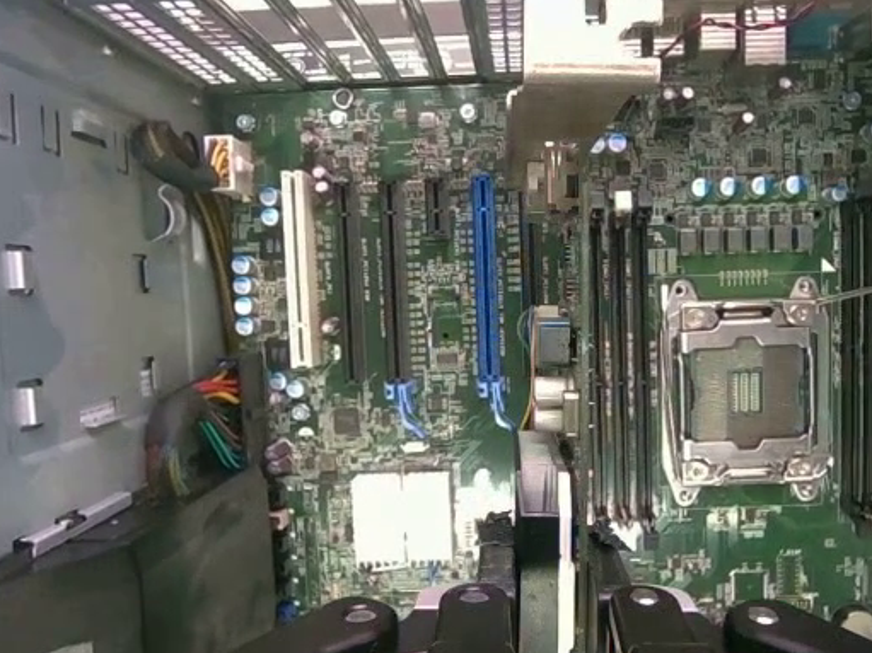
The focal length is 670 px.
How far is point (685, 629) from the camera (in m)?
0.096
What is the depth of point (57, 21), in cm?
20.5
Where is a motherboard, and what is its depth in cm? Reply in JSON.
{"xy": [690, 285], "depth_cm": 30.2}
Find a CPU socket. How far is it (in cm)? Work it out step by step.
Position in the image: (743, 403)
Endpoints: (743, 300), (748, 483)
Span in the image = √((748 − 743)² + (483 − 300)²) = 183 px
Physical span ≈ 8.3 cm
Distance from the camera = focal length × physical span / span in the image = 670 × 8.3 / 183 = 30.4 cm
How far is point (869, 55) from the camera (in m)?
0.295
